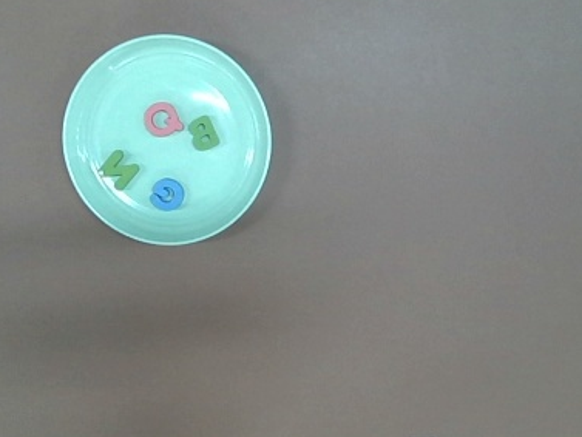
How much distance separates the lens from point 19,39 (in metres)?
0.571

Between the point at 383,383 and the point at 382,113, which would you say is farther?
the point at 383,383

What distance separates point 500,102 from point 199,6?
0.306 meters

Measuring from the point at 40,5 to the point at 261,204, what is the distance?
0.938 feet

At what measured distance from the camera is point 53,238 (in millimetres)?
602

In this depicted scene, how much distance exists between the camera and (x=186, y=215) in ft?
1.954

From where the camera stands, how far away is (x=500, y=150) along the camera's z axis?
1.966ft

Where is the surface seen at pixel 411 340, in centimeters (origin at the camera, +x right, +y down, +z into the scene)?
(12.6, 12.8, 62.8)

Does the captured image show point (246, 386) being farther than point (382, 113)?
Yes

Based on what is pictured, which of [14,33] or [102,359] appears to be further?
[102,359]

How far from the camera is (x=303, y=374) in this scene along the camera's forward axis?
632mm

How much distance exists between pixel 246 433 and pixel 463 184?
0.348 m

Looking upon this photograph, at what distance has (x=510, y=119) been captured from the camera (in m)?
0.594

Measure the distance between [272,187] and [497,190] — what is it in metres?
0.226

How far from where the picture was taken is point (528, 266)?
0.618m

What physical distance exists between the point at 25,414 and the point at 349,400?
13.85 inches

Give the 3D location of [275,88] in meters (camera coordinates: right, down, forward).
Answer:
(-0.015, -0.126, 0.585)

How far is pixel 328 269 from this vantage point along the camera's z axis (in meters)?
0.614

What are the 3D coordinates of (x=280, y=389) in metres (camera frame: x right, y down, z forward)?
(-0.012, 0.183, 0.634)

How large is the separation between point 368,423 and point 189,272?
0.253 metres

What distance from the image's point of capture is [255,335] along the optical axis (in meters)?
0.623
